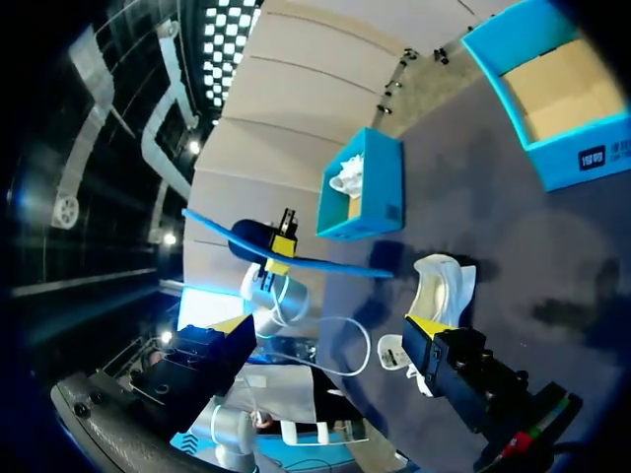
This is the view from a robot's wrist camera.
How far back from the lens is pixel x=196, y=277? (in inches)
About 71.4 inches.
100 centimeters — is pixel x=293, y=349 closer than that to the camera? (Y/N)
N.
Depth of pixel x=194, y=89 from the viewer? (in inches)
About 132.1 inches.
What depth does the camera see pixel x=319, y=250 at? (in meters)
About 2.147 meters.
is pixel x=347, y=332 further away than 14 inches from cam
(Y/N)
Y.
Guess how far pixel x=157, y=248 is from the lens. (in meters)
About 4.351 meters.
